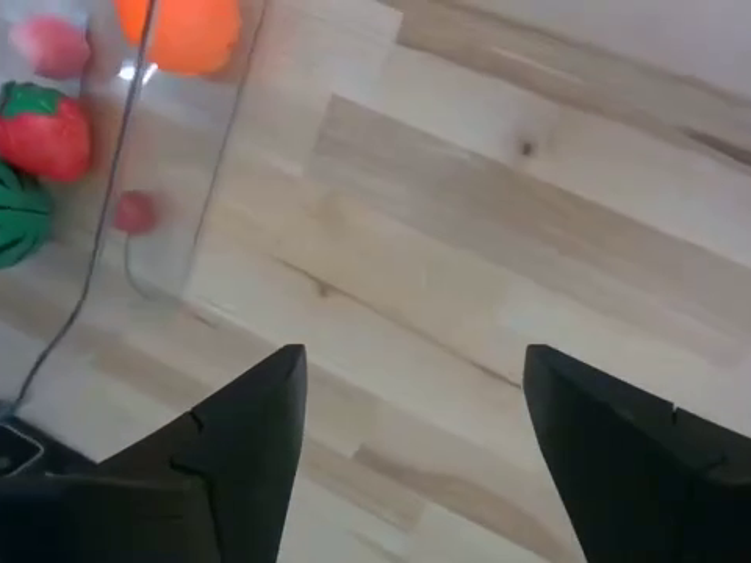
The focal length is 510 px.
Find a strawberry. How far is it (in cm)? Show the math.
Position in the image: (33, 119)
Edge pixels: (27, 170), (49, 87)
Size in pixels = √((49 - 27)² + (170 - 87)²) = 86 px
Physical size ≈ 4.2 cm
Distance from the camera = focal length × physical size / size in pixels = 510 × 4.2 / 86 = 24.9 cm
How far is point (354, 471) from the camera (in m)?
0.288
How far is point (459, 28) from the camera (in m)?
0.218
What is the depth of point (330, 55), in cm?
23.4
